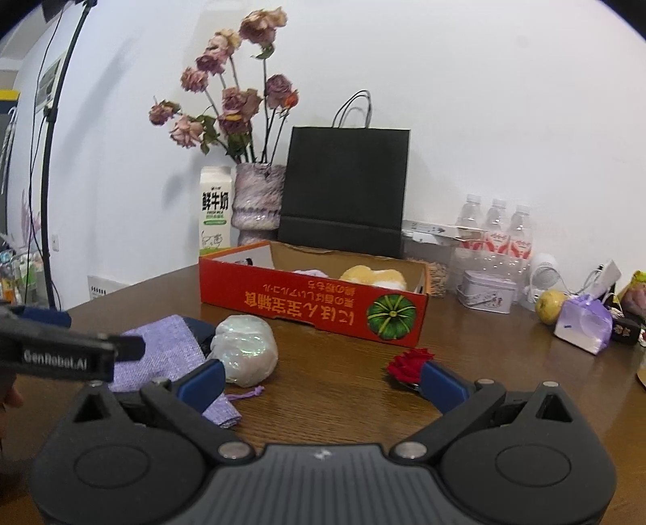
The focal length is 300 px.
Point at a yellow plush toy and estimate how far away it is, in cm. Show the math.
Location: (359, 274)
Endpoints: (345, 271), (405, 281)
Apparent size = √((405 - 345)² + (281 - 271)²) = 61 px
Real size ≈ 9.4 cm
Distance = focal length · real size / apparent size = 300 · 9.4 / 61 = 46.2 cm
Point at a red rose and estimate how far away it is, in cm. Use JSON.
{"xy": [407, 365], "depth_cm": 26.0}
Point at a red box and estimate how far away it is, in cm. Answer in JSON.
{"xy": [252, 279], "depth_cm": 39.9}
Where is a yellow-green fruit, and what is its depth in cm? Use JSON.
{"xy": [550, 301], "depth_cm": 45.0}
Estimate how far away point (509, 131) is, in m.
0.53
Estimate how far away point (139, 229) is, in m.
0.88
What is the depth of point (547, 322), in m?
0.46
